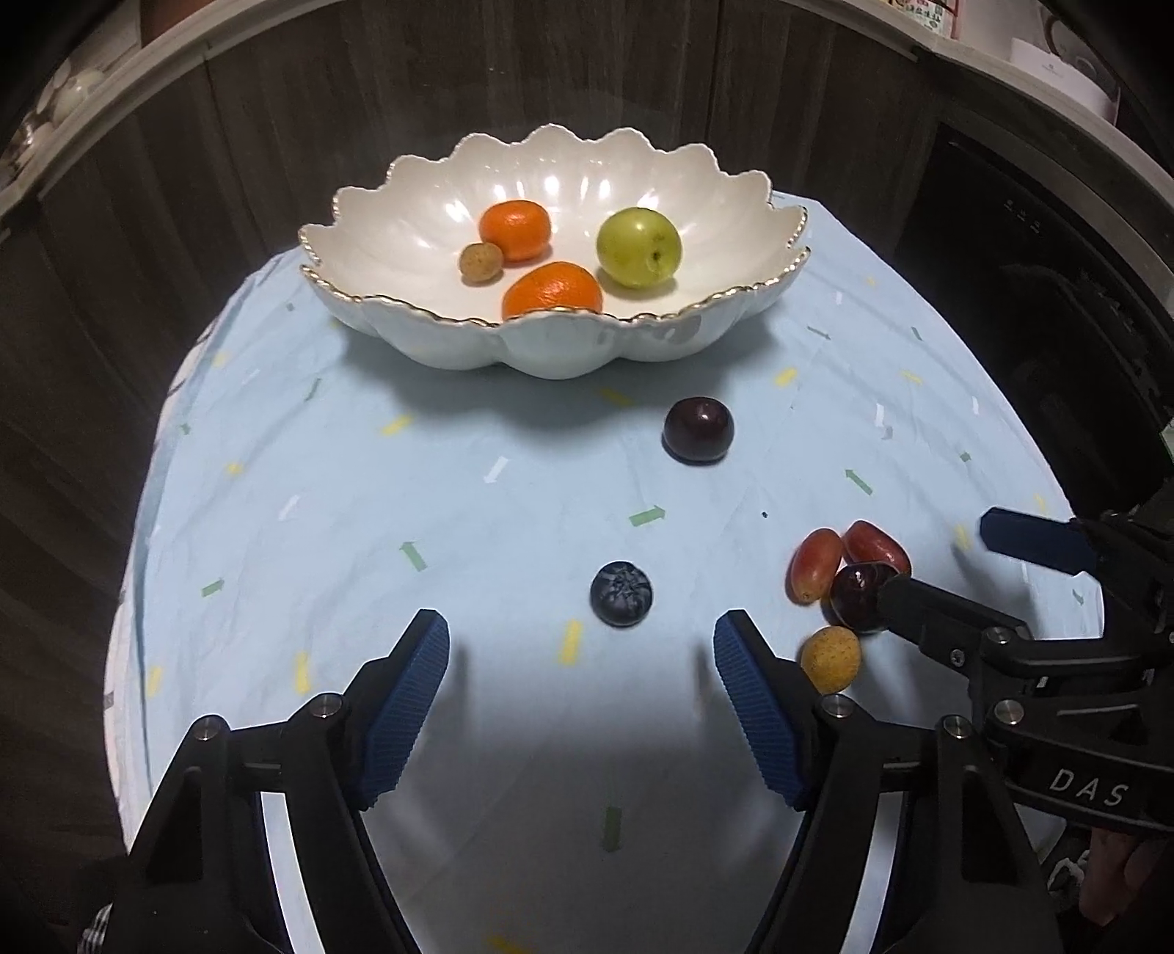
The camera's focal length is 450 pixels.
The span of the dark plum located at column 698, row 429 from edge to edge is 2.9 cm.
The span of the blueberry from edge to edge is 2.1 cm.
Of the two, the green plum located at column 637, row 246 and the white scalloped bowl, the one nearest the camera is the white scalloped bowl.
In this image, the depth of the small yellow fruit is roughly 12.3 cm.
